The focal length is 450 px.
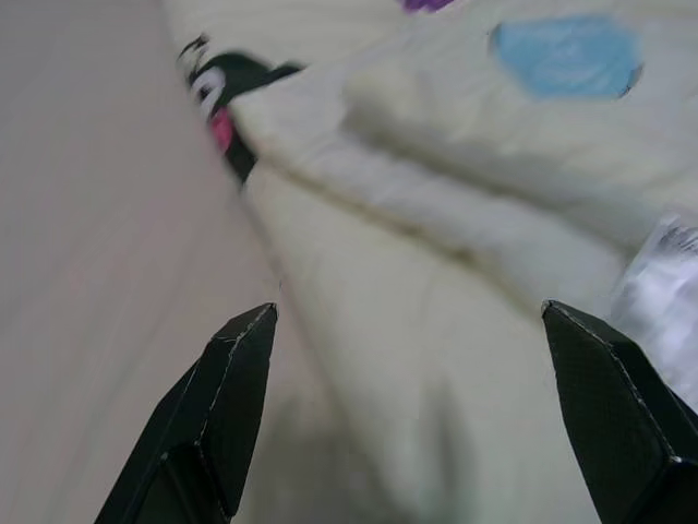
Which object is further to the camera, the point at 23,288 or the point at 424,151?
the point at 23,288

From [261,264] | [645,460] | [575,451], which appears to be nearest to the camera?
[645,460]

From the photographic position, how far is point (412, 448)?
20.6 centimetres

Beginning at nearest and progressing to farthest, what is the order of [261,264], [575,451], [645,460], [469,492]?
[645,460], [575,451], [469,492], [261,264]

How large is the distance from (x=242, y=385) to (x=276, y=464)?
0.18m

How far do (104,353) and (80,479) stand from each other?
0.08 meters

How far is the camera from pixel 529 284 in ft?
0.76

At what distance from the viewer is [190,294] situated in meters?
0.31

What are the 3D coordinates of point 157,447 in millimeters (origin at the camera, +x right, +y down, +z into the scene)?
(-29, 28, 66)

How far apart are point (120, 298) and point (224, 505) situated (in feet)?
0.92

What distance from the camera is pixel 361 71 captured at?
263mm

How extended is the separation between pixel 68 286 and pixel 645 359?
35.7cm

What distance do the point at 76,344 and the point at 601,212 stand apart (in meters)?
0.32

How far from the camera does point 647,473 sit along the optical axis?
0.222 ft

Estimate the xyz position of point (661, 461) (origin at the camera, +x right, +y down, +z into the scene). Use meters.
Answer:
(0.045, 0.030, 0.065)

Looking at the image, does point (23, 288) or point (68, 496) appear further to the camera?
point (23, 288)

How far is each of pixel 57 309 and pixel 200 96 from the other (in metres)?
0.22

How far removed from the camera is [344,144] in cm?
29.7

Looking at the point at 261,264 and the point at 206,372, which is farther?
the point at 261,264

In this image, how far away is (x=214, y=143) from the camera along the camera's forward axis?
0.41 m

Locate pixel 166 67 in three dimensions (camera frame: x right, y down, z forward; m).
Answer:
(-0.207, -0.210, 0.487)

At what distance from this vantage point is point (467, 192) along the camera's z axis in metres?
0.25

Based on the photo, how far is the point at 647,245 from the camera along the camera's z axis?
0.668 feet
